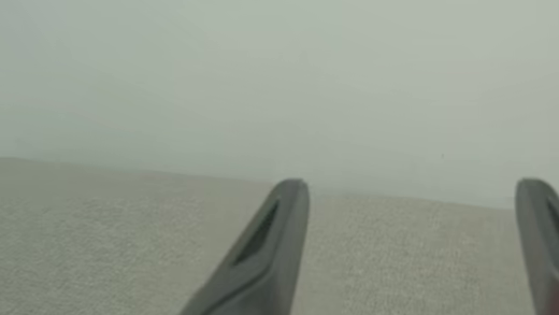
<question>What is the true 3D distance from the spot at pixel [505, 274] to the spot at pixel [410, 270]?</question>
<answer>Close to 6.9 centimeters.</answer>
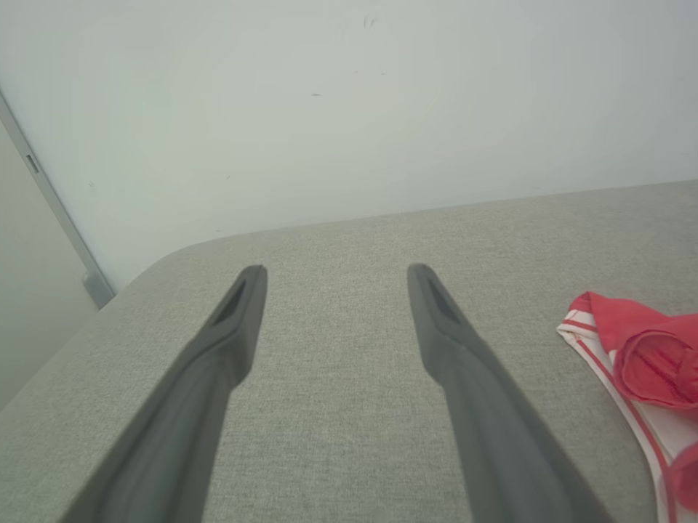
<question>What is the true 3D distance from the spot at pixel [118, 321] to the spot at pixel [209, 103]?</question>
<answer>Close to 43.2 centimeters.</answer>
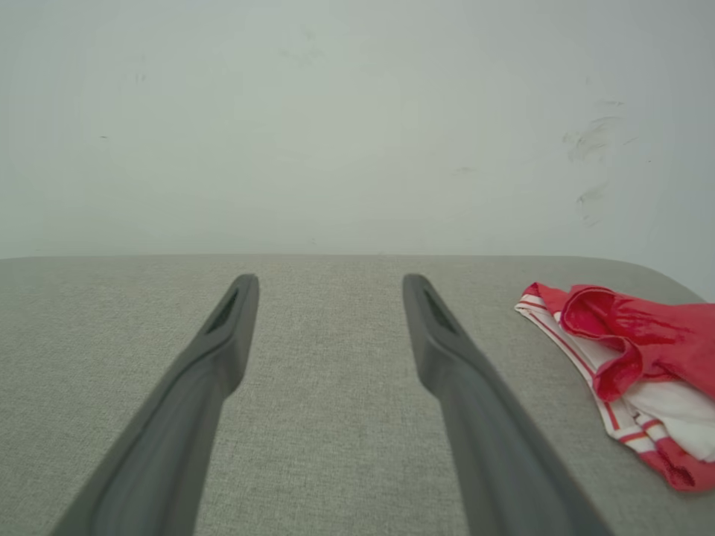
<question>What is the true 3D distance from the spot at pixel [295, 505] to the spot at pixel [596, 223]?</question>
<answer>Close to 66.3 centimeters.</answer>
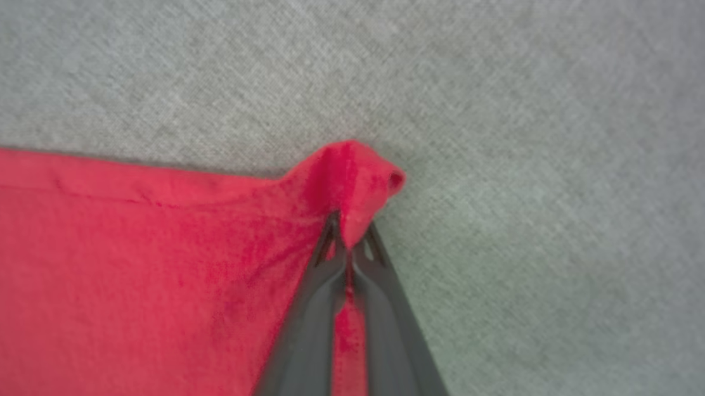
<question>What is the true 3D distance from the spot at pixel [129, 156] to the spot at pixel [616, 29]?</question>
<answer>Close to 15.1 centimeters.</answer>
